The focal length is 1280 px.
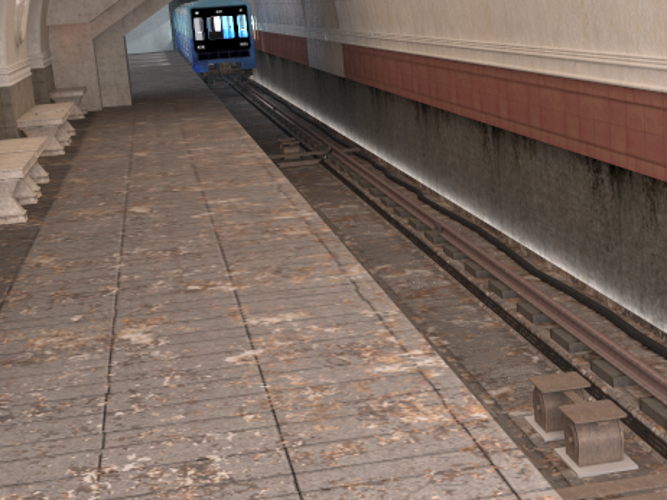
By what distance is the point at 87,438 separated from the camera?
5.73 meters

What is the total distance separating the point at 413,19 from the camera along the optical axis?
59.9 feet

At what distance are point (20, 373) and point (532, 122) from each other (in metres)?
7.40

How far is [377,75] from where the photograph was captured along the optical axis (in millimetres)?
21884

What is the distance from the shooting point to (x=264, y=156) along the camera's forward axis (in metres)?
15.9

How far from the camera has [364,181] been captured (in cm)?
1990

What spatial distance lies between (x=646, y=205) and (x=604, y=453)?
10.2 ft

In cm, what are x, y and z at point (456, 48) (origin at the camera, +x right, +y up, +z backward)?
(153, 249, -1589)

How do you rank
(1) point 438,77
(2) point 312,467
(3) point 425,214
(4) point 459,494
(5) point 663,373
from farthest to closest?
1. (1) point 438,77
2. (3) point 425,214
3. (5) point 663,373
4. (2) point 312,467
5. (4) point 459,494

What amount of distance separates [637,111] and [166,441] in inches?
228

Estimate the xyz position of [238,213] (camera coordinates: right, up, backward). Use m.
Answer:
(-0.84, 0.33, -11.68)

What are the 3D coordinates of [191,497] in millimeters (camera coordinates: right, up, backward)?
(-540, -947, -4911)

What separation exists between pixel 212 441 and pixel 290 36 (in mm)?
29768

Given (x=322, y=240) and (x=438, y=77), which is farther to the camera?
(x=438, y=77)

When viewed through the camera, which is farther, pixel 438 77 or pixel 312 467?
pixel 438 77

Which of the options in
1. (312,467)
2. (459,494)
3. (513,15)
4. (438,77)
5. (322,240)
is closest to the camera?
(459,494)

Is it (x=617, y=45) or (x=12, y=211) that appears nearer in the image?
(x=617, y=45)

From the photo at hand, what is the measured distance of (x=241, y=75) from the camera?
4595 cm

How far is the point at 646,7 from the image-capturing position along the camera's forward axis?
9.58 metres

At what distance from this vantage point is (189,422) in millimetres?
5823

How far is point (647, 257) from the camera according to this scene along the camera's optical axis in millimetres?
10439

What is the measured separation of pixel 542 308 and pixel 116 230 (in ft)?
12.3

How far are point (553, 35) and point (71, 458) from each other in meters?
7.78
